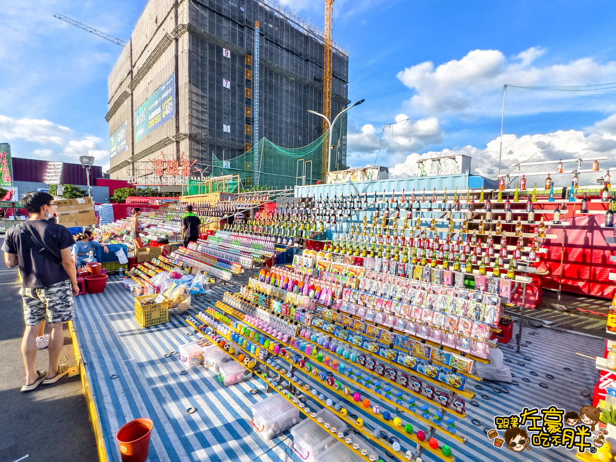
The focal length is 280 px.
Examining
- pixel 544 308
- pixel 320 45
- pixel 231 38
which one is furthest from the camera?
pixel 320 45

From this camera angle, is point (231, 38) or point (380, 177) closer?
point (380, 177)

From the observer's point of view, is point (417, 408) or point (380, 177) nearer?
point (417, 408)

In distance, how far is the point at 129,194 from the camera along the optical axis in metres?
27.6

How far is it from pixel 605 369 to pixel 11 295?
1067 centimetres

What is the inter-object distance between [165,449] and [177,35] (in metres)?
44.0

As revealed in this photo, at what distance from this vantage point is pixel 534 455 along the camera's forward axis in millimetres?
2576

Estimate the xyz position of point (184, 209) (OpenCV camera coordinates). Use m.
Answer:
(-5.58, -0.96, 12.80)

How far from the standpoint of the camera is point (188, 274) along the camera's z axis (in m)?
6.72

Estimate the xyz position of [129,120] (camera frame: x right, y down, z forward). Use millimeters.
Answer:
(-31998, -19751, 50750)

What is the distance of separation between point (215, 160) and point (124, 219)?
63.6 ft

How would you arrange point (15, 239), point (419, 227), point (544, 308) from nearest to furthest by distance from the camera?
point (15, 239), point (419, 227), point (544, 308)

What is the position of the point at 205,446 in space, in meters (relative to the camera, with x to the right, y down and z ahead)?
(-0.95, 1.99, 2.62)

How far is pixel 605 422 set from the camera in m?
2.17

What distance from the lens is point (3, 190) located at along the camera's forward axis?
99.1ft

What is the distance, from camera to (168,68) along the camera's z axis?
1455 inches

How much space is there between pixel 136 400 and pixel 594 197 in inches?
306

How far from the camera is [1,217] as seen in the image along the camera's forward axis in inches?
1041

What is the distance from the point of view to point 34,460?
2479 millimetres

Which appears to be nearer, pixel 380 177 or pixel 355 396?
pixel 355 396

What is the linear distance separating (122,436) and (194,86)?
127 feet

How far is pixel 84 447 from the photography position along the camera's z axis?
2650mm

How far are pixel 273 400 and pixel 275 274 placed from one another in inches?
81.7
